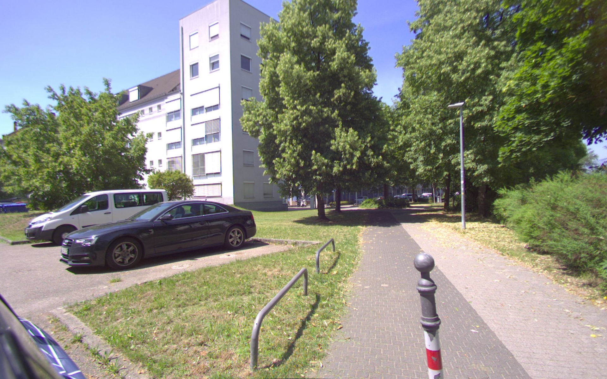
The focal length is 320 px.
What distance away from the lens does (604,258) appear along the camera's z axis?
4562 millimetres

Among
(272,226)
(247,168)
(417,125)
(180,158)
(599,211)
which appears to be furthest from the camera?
(180,158)

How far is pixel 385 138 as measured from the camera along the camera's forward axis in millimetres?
15848

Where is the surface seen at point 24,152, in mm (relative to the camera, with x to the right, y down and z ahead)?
(-17273, -2201, 19861)

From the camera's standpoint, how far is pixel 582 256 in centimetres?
506

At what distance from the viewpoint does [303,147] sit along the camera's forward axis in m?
14.5

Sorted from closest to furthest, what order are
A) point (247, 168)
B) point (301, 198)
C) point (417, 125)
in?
point (417, 125)
point (301, 198)
point (247, 168)

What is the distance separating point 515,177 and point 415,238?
12441mm

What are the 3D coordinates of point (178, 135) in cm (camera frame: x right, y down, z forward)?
(-1297, -562, 3402)

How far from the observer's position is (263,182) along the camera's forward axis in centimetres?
3249

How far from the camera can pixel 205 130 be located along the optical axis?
31772mm

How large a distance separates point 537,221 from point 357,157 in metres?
7.10

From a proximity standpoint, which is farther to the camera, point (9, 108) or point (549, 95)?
point (9, 108)

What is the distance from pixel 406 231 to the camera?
12015 mm

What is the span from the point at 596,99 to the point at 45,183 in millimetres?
23538

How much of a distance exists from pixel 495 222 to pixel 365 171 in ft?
19.4

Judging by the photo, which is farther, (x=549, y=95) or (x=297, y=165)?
(x=297, y=165)

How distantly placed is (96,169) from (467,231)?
67.5ft

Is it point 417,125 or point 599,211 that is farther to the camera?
point 417,125

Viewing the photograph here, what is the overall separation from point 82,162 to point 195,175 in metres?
15.0

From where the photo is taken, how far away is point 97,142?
1862 centimetres

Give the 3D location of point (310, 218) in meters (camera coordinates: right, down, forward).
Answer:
(0.77, 1.91, 20.47)

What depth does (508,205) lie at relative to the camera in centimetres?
1079
